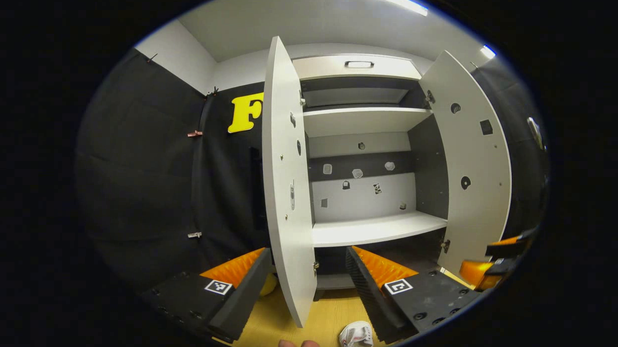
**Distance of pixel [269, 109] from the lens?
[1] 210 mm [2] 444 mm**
[1] 210 mm

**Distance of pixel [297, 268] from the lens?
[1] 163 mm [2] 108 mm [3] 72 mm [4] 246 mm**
[4] 246 mm

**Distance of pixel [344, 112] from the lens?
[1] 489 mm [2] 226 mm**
[1] 489 mm

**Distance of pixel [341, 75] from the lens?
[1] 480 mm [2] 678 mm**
[1] 480 mm

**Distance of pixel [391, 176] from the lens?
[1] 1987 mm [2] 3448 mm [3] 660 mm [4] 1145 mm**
[3] 660 mm

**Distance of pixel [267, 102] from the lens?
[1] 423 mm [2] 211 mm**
[2] 211 mm

